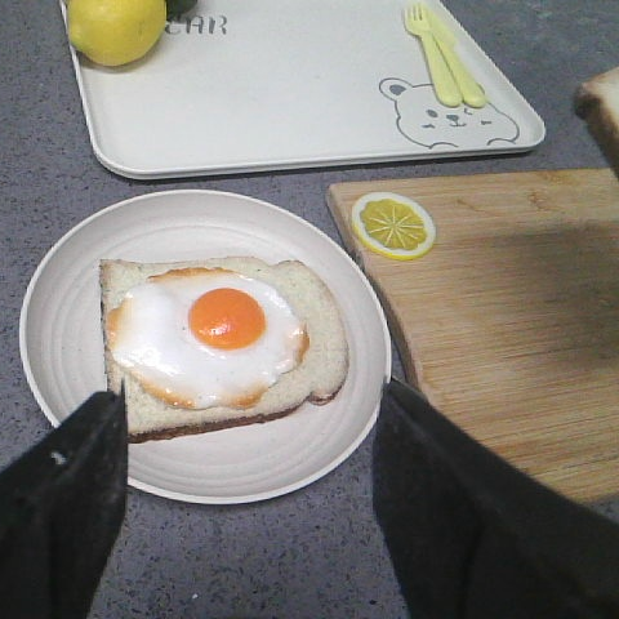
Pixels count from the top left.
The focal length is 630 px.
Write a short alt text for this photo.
A fried egg on a slice of bread sits on a round plate between dark gripper fingers, near a wooden board and a tray with a bear drawing.
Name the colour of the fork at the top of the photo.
The fork is pale yellow.
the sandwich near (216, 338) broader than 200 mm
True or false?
false
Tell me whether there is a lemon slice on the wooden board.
Yes, there is.
